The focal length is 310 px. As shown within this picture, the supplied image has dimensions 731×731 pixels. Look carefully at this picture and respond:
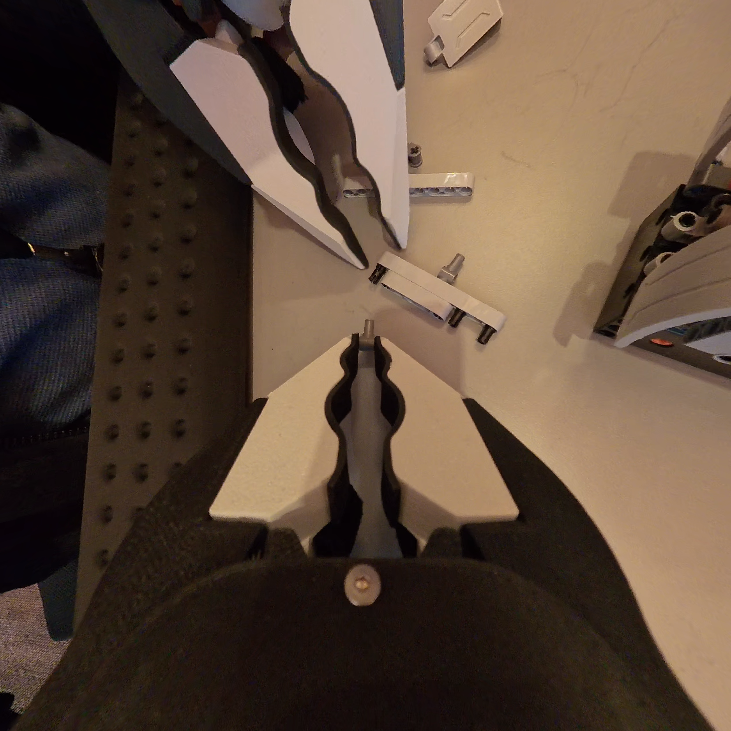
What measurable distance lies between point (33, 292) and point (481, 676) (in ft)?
0.88

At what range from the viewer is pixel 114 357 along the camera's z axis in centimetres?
18.2

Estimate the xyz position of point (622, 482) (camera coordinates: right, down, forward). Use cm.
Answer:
(10.7, 4.9, 13.0)

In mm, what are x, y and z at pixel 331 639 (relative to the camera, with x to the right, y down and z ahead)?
(-5, 38, 43)

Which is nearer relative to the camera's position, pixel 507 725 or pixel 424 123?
pixel 507 725

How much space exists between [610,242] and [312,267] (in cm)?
14.9

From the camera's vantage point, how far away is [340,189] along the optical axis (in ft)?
0.61

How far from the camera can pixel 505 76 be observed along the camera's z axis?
0.17m

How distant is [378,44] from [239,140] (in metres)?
0.06

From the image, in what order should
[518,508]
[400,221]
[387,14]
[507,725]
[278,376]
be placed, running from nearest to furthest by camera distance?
[507,725]
[518,508]
[387,14]
[400,221]
[278,376]

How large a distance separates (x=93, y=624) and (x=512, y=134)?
231 mm

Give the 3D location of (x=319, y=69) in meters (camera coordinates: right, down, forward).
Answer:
(-0.015, -0.099, 0.106)

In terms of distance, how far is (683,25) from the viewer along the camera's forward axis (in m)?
0.15

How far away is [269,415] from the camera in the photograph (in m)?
0.09

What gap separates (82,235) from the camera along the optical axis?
0.22 metres

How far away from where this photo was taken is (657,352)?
132mm

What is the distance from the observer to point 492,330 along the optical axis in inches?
5.79

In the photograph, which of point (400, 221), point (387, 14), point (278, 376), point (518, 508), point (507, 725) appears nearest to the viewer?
point (507, 725)

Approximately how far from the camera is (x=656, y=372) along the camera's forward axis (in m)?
0.13

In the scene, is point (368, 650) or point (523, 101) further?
point (523, 101)

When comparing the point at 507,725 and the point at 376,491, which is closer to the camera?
the point at 507,725

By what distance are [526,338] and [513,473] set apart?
0.10 metres

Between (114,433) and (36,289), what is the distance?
10.0cm
